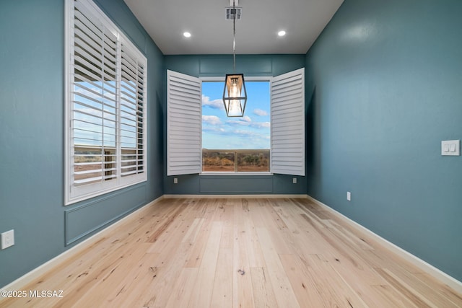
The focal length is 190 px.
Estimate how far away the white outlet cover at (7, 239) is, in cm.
134.2
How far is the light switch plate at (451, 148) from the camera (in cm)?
143.6
